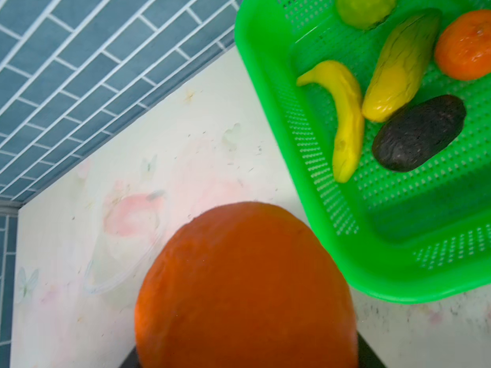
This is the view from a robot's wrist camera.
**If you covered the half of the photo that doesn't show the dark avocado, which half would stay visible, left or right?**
right

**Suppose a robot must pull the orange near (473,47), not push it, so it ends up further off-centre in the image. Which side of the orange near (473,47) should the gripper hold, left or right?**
right

